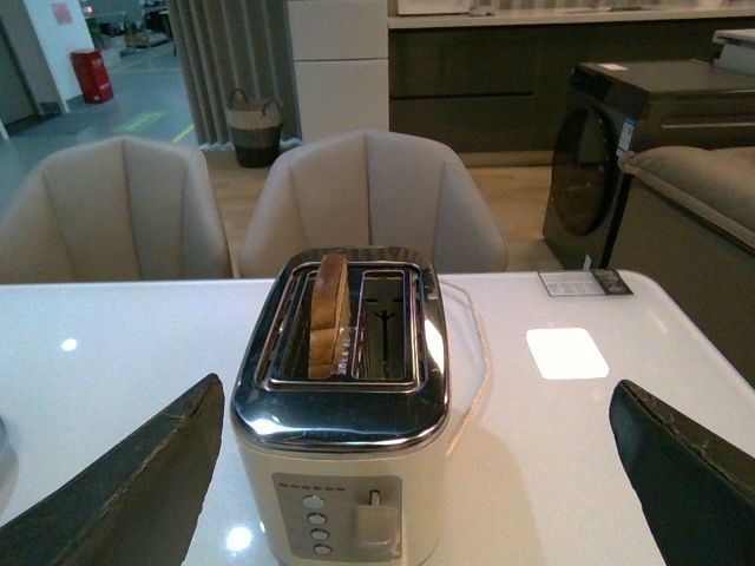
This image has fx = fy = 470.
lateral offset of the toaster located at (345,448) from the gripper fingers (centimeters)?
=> Left by 2.8 cm.
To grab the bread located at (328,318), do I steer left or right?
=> Left.
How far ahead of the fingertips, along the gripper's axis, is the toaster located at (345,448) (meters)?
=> Approx. 0.121 m.
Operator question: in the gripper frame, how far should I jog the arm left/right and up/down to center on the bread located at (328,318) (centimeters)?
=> Left by 4.5 cm, down by 12.4 cm.
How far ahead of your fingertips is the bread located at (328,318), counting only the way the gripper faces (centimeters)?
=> Approx. 21.3 cm.
